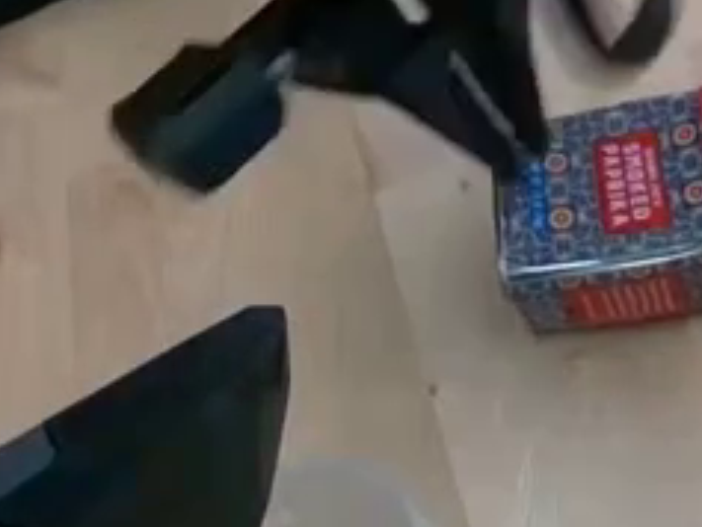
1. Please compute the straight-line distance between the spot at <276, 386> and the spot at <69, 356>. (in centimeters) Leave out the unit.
34.0
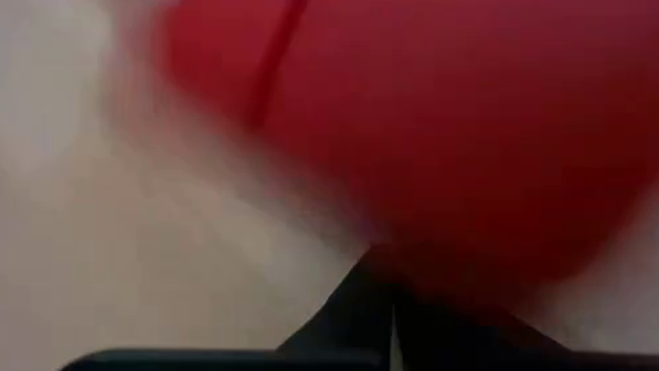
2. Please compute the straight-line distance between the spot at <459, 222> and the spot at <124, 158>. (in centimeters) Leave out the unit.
12.4
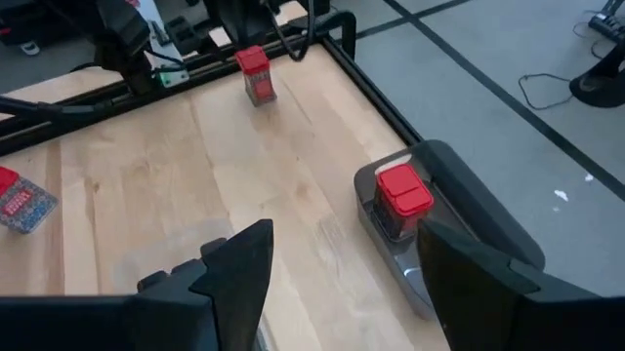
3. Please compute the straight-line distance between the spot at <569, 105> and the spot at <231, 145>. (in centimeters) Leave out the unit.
184.4
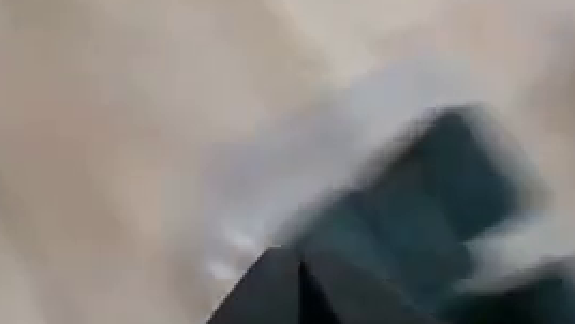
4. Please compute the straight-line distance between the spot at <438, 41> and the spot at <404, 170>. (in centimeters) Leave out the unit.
15.7
